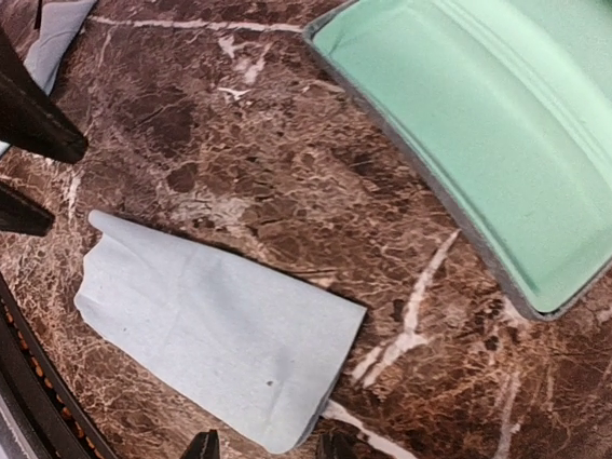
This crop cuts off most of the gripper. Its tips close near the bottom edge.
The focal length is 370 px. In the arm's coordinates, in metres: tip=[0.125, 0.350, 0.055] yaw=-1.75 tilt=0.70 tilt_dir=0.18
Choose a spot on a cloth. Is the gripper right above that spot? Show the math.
Cloth: at (246, 339)
Going straight down, the gripper lands at: (300, 415)
Error right in the image ≈ -0.022 m
Error up in the image ≈ 0.031 m
Image right, in the arm's axes = (cos(yaw), sin(yaw)) = (cos(-1.75), sin(-1.75)) = (-0.178, -0.984)
Image up, in the arm's axes = (-sin(yaw), cos(yaw)) = (0.984, -0.178)
Move = error right × image right + error up × image up = -0.022 × (-0.178, -0.984) + 0.031 × (0.984, -0.178) = (0.034, 0.016) m
New position = tip + move = (0.125, 0.350) + (0.034, 0.016) = (0.159, 0.366) m
Distance to move = √(0.034² + 0.016²) = 0.038 m
Lined up (within 0.02 m)? 0.038 ≥ 0.02, so no
